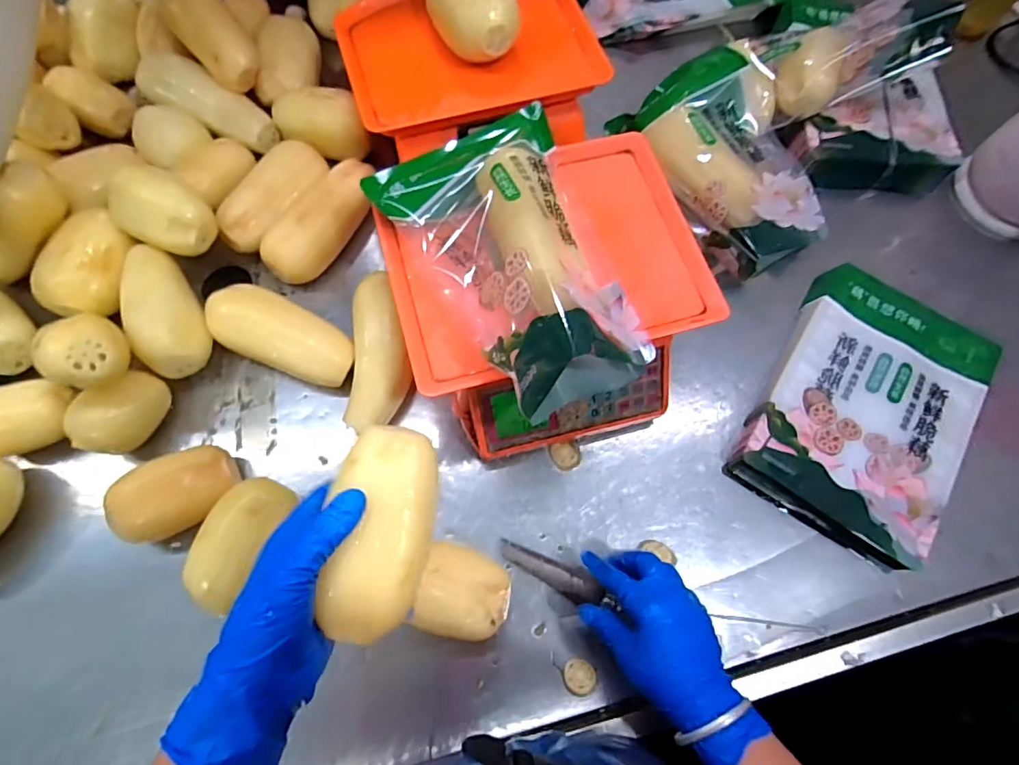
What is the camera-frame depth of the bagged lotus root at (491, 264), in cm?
43.8
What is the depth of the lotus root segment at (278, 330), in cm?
55.6
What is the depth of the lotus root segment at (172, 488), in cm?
50.4
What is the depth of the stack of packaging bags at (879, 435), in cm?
56.3
